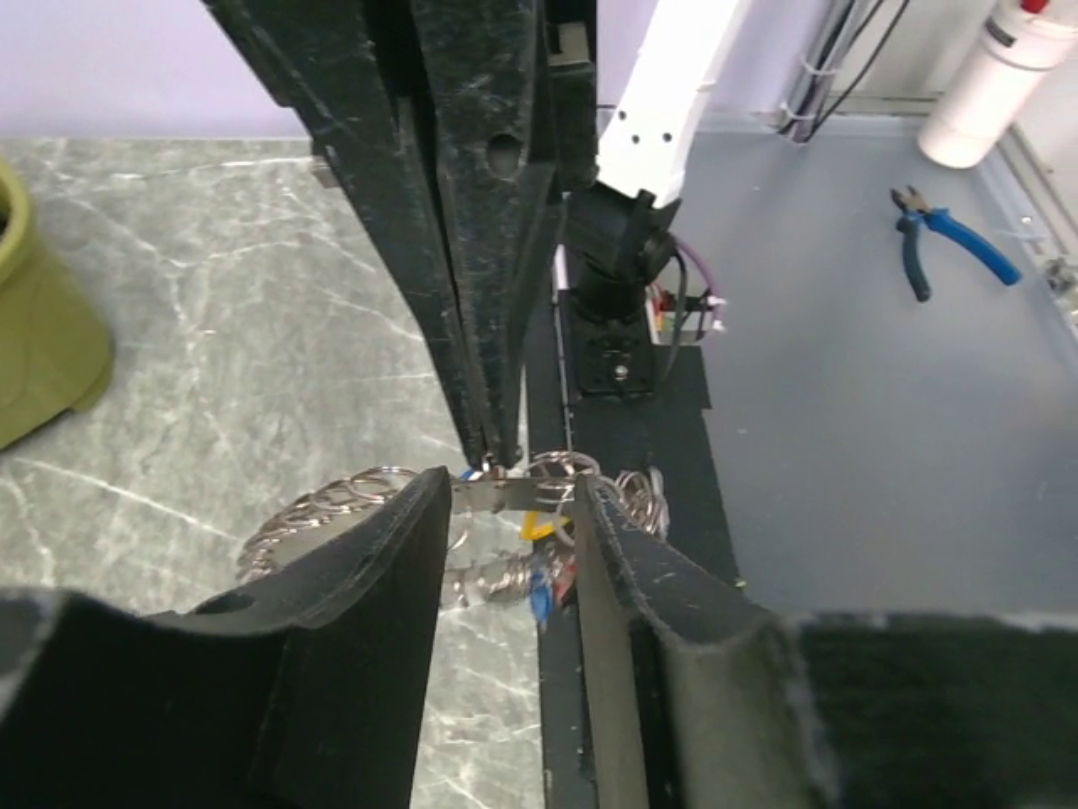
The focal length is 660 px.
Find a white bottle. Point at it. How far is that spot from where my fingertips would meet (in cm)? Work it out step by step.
Where the fingertips would meet: at (510, 487), depth: about 14.9 cm
White bottle: at (1019, 76), depth: about 64.8 cm
Ahead = object depth - fingertip depth = 64.8 - 14.9 = 49.9 cm
Right of the fingertips: about 48.6 cm
Down from the fingertips: about -34.7 cm
Straight-line distance = sqrt(ahead^2 + right^2 + down^2) = sqrt(49.9^2 + 48.6^2 + (-34.7)^2) = 77.8 cm
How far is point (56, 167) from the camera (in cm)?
67.3
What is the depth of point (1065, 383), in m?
0.601
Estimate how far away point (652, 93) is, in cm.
43.8
